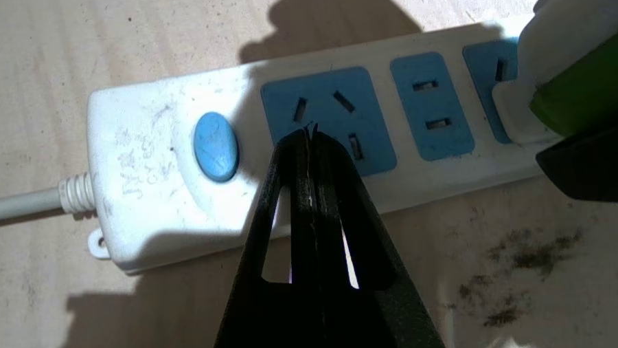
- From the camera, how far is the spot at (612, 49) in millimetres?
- About 92 mm from the camera.
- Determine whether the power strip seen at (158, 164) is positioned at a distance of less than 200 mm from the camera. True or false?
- true
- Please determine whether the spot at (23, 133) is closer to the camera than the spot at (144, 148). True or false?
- false
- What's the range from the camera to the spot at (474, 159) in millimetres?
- Around 146 mm.
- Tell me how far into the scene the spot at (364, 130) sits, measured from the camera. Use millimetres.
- The camera is 142 mm from the spot at (364, 130).
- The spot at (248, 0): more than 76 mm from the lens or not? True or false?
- true
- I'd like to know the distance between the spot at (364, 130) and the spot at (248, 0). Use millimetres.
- They're about 87 mm apart.
